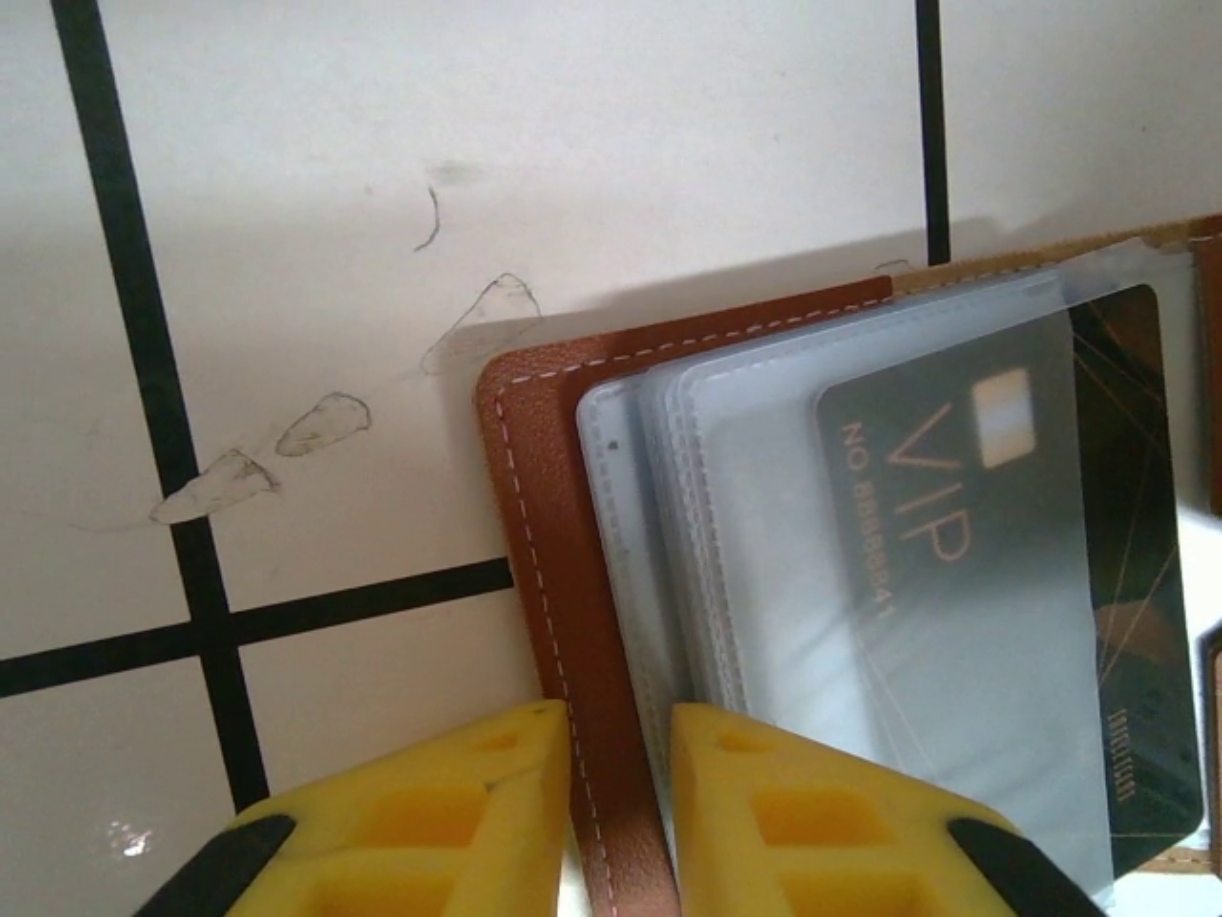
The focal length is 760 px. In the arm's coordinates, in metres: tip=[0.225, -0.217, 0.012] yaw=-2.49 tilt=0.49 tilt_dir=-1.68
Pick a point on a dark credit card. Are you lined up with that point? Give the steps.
Dark credit card: at (993, 572)
Where the gripper would land: (618, 738)
Gap right in the image ≈ 0.047 m
Gap up in the image ≈ 0.019 m
Image right, in the arm's axes = (cos(yaw), sin(yaw)) = (cos(-2.49), sin(-2.49)) = (-0.795, -0.606)
Image up, in the arm's axes = (-sin(yaw), cos(yaw)) = (0.606, -0.795)
Move = gap right × image right + gap up × image up = 0.047 × (-0.795, -0.606) + 0.019 × (0.606, -0.795) = (-0.026, -0.044) m
Goal = tip + move = (0.225, -0.217) + (-0.026, -0.044) = (0.199, -0.261) m
Length of the move = √((-0.026)² + (-0.044)²) = 0.051 m
Lined up (within 0.02 m)? 0.051 ≥ 0.02, so no
